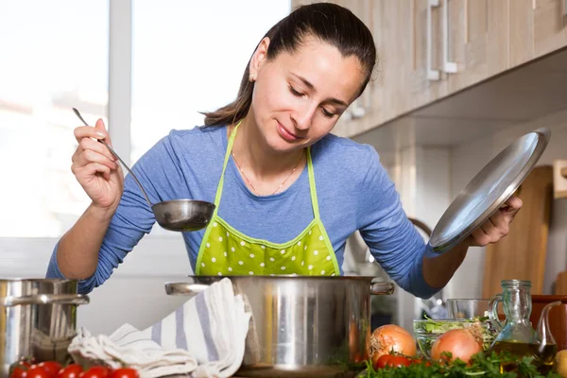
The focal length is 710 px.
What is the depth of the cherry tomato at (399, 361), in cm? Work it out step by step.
Endpoints: (388, 361), (410, 360)
Physical size: about 3.2 cm
Size in pixels = sqrt((410 - 388)^2 + (361 - 360)^2) = 22 px
Depth = focal length * physical size / size in pixels = 710 * 3.2 / 22 = 103.3 cm
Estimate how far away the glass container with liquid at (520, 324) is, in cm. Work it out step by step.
Endpoints: (504, 279), (546, 373)
Physical size: about 14.5 cm
Size in pixels = sqrt((546 - 504)^2 + (373 - 279)^2) = 103 px
Depth = focal length * physical size / size in pixels = 710 * 14.5 / 103 = 100.0 cm
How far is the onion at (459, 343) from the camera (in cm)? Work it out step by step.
Endpoints: (431, 349), (481, 349)
Physical size: about 7.2 cm
Size in pixels = 481 - 431 = 50 px
Depth = focal length * physical size / size in pixels = 710 * 7.2 / 50 = 102.2 cm
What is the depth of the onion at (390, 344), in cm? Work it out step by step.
Endpoints: (370, 343), (416, 343)
Physical size: about 7.3 cm
Size in pixels = 416 - 370 = 46 px
Depth = focal length * physical size / size in pixels = 710 * 7.3 / 46 = 112.7 cm
